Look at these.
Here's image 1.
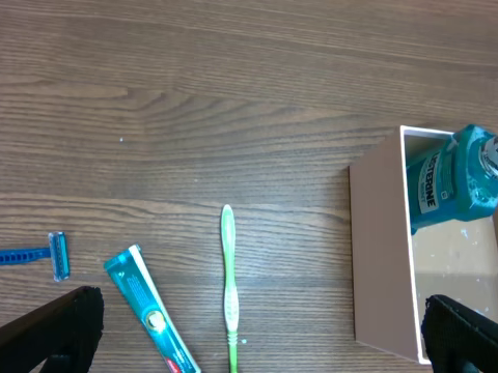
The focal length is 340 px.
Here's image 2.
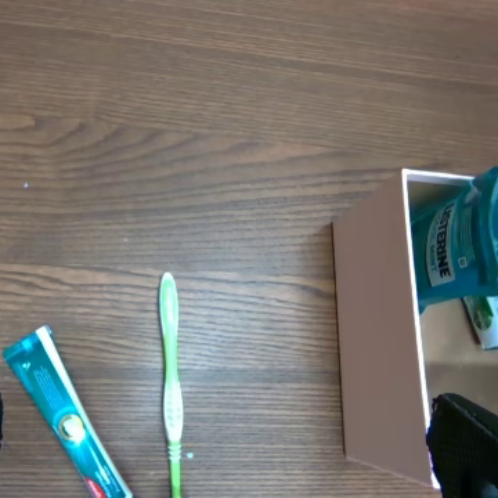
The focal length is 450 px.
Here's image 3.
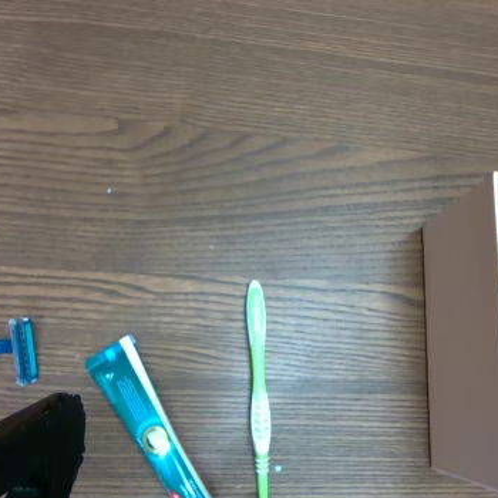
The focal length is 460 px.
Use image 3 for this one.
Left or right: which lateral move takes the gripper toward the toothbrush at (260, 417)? left
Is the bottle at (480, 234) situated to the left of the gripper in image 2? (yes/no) no
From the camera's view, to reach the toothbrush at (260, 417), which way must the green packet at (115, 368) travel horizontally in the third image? right
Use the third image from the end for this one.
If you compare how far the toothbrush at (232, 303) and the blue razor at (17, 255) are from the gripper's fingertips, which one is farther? blue razor
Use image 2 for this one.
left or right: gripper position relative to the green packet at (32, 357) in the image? right
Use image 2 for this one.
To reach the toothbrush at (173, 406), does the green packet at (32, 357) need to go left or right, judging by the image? right
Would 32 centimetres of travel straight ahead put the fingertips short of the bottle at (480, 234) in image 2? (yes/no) no
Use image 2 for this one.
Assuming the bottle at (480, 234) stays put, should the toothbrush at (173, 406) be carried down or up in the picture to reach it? up
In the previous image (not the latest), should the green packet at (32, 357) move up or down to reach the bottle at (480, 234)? up
